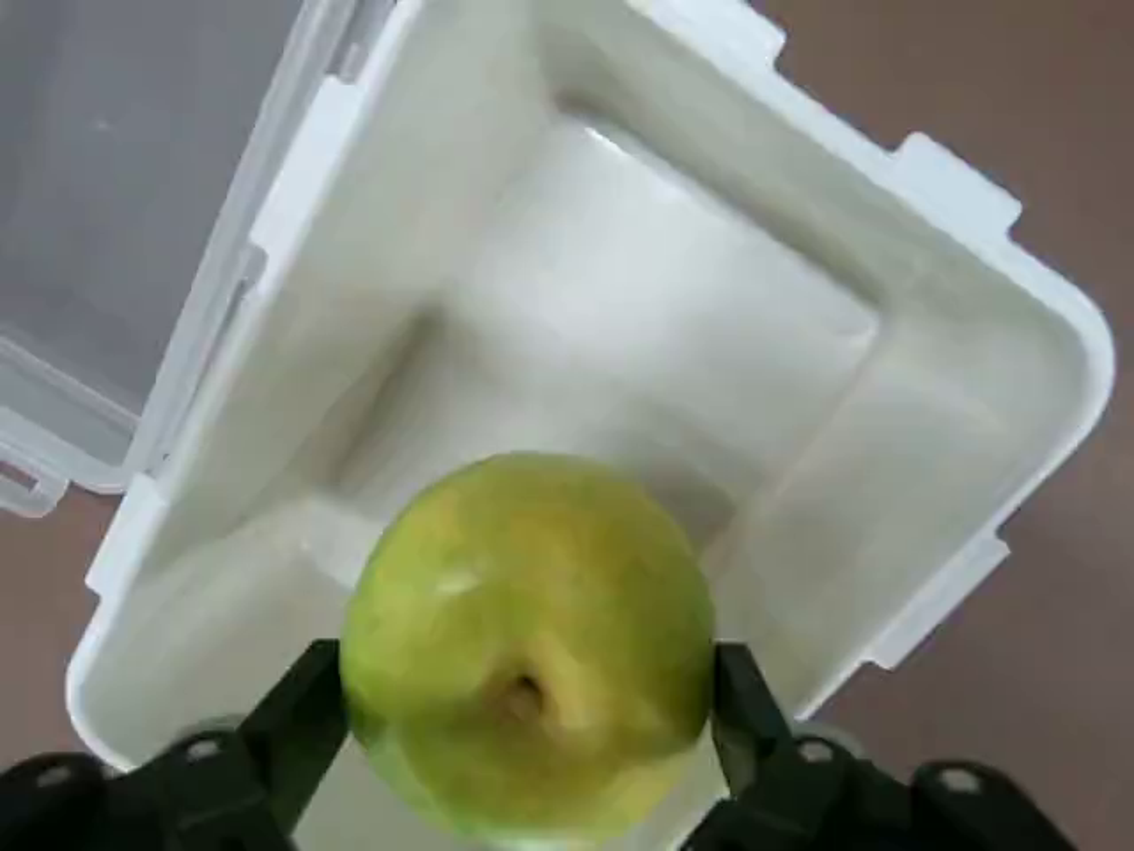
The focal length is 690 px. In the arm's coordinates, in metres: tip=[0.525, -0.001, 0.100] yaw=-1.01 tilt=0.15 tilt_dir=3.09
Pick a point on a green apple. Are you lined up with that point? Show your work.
Green apple: pixel (525, 642)
Spot straight below the gripper: (533, 658)
Error right in the image: about 0.004 m
Error up in the image: about 0.023 m
Image right, in the arm's axes = (cos(yaw), sin(yaw)) = (cos(-1.01), sin(-1.01)) = (0.532, -0.847)
Image up, in the arm's axes = (-sin(yaw), cos(yaw)) = (0.847, 0.532)
Move = error right * image right + error up * image up = 0.004 * (0.532, -0.847) + 0.023 * (0.847, 0.532) = (0.022, 0.009) m
Goal = tip + move = (0.525, -0.001) + (0.022, 0.009) = (0.547, 0.008) m
Length of the move = sqrt(0.022^2 + 0.009^2) = 0.024 m
Lined up (within 0.02 m)? 0.024 >= 0.02, so no
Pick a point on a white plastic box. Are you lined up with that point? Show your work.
White plastic box: pixel (991, 357)
Spot straight below the gripper: (533, 658)
Error right in the image: about 0.101 m
Error up in the image: about 0.067 m
Image right, in the arm's axes = (cos(yaw), sin(yaw)) = (cos(-1.01), sin(-1.01)) = (0.532, -0.847)
Image up, in the arm's axes = (-sin(yaw), cos(yaw)) = (0.847, 0.532)
Move = error right * image right + error up * image up = 0.101 * (0.532, -0.847) + 0.067 * (0.847, 0.532) = (0.110, -0.050) m
Goal = tip + move = (0.525, -0.001) + (0.110, -0.050) = (0.635, -0.051) m
Length of the move = sqrt(0.110^2 + (-0.050)^2) = 0.121 m
Lined up (within 0.02 m)? 0.121 >= 0.02, so no
